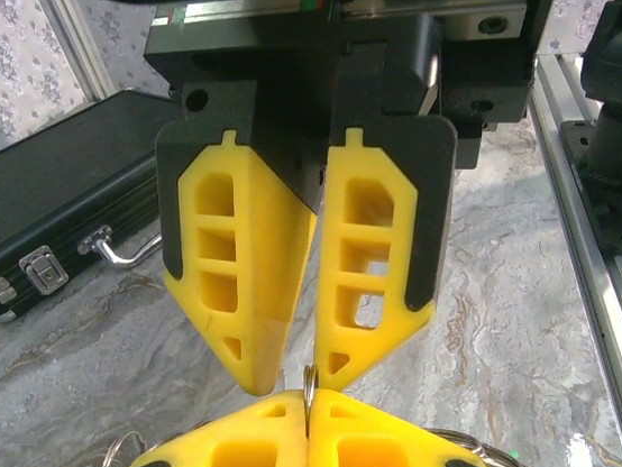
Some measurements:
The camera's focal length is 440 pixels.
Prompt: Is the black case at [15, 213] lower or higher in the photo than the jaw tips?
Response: Higher.

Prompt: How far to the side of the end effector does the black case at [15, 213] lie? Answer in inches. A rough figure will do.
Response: Left by 10 in.

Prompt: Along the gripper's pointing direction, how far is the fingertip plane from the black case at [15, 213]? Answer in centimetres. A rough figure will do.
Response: ~29 cm.

